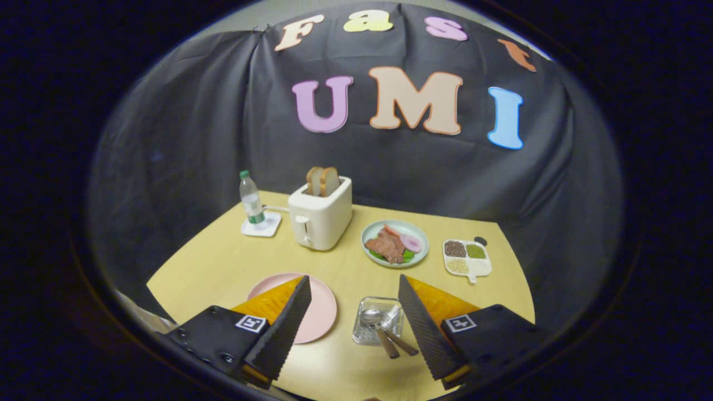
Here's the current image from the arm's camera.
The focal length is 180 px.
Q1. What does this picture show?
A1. A two-jawed gripper reaches towards a table set with a toaster holding bread, a bottle, plates, food and utensils, in front of a dark cloth with colourful letters on it.

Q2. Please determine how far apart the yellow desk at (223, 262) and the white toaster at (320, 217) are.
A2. 0.356 meters

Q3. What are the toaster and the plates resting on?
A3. A pale yellow table

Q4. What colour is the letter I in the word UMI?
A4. Blue

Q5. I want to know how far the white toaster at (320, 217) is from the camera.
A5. 0.438 meters

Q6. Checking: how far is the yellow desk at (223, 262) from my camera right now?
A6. 0.414 meters

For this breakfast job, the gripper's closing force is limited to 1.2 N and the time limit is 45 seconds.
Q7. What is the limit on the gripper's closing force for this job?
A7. 1.2 N

